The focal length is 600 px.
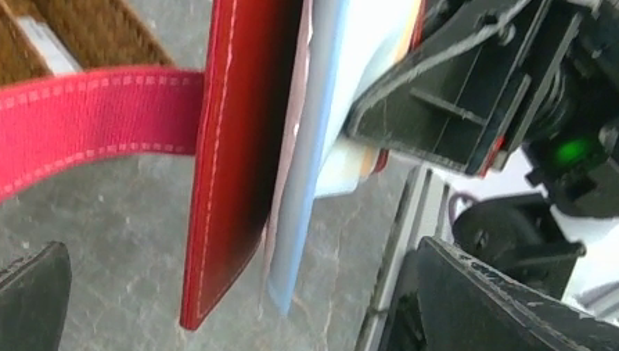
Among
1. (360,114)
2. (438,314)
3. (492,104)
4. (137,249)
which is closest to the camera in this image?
(438,314)

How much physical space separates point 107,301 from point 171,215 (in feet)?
0.325

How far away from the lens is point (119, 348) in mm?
336

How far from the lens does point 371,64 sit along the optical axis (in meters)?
0.221

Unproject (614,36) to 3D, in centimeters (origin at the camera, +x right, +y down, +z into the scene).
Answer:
(15.5, -7.1, 32.3)

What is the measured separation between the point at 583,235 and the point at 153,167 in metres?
0.322

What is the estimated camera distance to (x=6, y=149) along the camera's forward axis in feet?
0.341

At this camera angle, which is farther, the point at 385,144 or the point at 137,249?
the point at 137,249

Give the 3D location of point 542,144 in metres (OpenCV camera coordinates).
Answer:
(0.139, -0.018, 0.377)

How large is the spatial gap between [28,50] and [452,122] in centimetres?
24.3

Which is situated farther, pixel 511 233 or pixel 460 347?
pixel 511 233

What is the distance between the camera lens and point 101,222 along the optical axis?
388mm

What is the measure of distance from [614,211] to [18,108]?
364mm

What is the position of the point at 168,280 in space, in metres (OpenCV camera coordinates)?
(-0.095, 0.070, 0.392)

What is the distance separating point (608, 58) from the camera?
32.8 cm

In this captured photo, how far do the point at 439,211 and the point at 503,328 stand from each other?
2.130 ft

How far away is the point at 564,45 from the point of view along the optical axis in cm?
27.7

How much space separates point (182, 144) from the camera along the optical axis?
134mm

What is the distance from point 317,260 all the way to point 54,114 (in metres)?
0.415

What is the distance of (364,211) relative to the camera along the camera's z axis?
2.046 feet

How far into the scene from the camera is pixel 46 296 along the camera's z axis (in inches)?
4.92

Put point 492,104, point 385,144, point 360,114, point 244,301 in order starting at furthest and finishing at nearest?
point 244,301 > point 492,104 > point 385,144 > point 360,114

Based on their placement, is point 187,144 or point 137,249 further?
point 137,249
